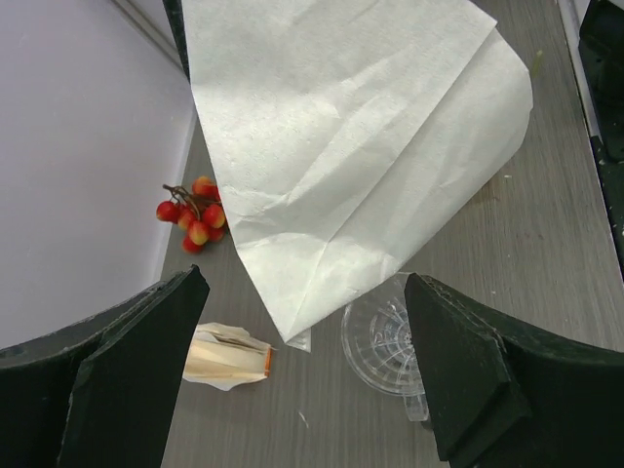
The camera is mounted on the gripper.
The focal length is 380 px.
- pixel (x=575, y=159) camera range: 47.5 centimetres
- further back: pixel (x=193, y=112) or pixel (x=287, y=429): Pixel (x=193, y=112)
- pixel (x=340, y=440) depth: 47.5 centimetres
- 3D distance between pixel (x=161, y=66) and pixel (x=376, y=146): 87.6 centimetres
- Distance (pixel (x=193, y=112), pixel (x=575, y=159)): 76.4 centimetres
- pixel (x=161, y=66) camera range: 83.1 centimetres
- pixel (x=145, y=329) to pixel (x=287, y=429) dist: 47.1 centimetres
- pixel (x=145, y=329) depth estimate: 10.1 centimetres
